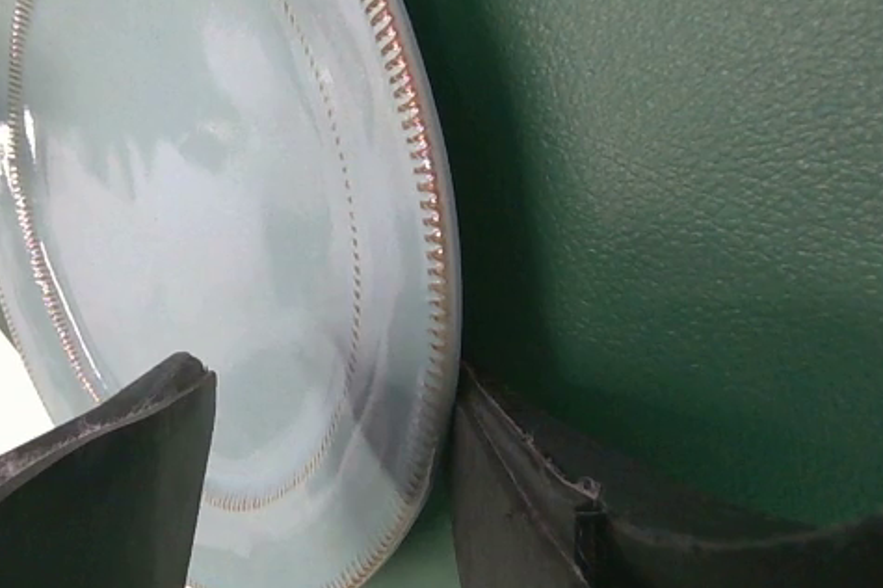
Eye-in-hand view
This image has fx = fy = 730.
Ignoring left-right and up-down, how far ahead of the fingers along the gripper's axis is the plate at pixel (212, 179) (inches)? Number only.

2.1

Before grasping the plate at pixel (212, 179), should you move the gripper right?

nope

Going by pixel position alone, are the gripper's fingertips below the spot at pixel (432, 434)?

nope

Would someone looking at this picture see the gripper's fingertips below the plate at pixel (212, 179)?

yep

